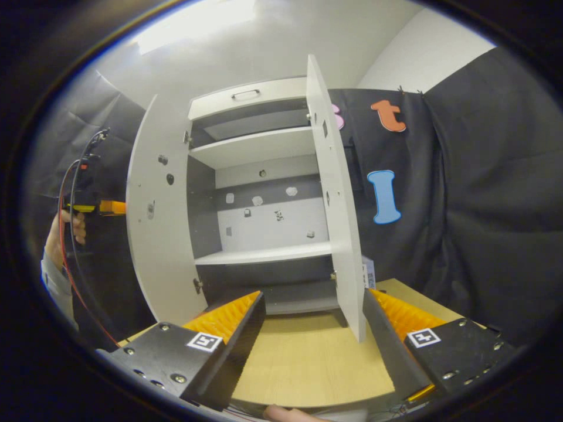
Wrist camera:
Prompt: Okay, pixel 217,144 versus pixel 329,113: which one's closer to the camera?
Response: pixel 329,113

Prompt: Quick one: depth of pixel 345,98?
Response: approx. 35.9 inches

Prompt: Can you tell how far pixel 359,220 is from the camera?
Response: approx. 34.6 inches

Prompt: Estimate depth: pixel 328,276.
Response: approx. 33.4 inches

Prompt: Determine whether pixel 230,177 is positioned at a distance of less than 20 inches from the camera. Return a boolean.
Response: false

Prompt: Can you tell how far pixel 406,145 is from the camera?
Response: approx. 33.7 inches

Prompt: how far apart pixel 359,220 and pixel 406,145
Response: approx. 23.5 inches

